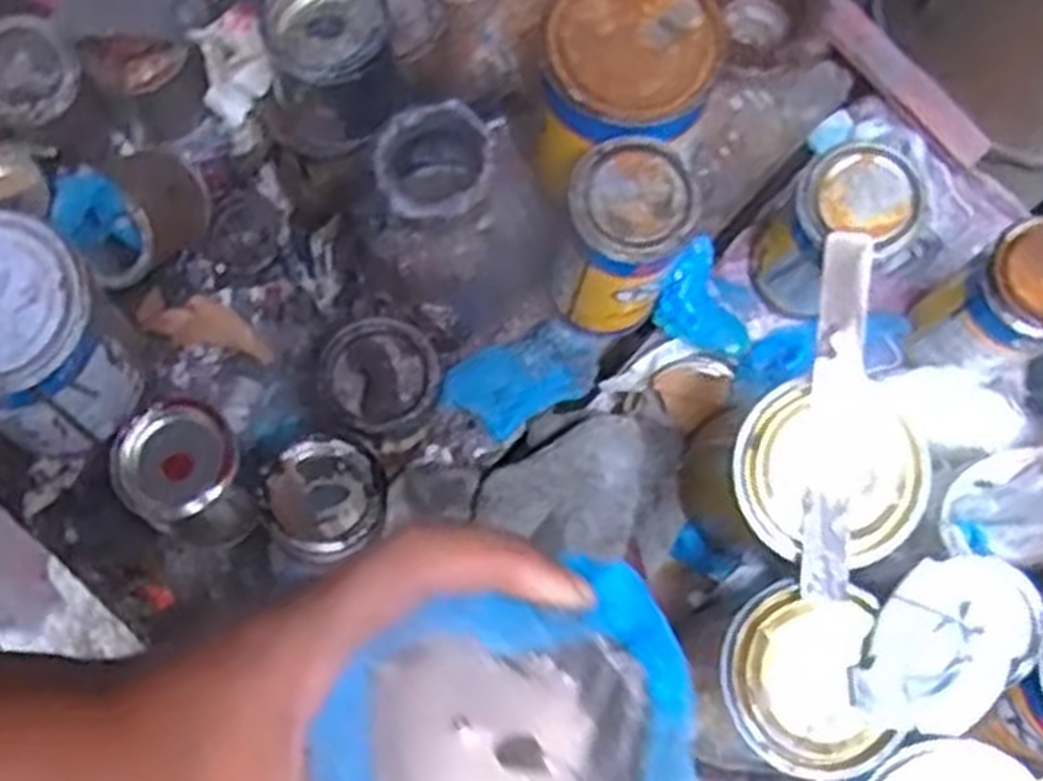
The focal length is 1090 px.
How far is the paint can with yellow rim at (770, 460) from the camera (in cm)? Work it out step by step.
Edge pixels: (679, 471), (932, 471)
True size ≈ 14.9 cm
Apparent size = 932 - 679 = 253 px
Distance from the camera = focal length × true size / apparent size = 1090 × 14.9 / 253 = 64.2 cm
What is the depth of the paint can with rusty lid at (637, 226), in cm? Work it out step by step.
Edge pixels: (624, 140), (624, 334)
True size ≈ 11.8 cm
Apparent size = 334 - 140 = 194 px
Distance from the camera = focal length × true size / apparent size = 1090 × 11.8 / 194 = 66.3 cm
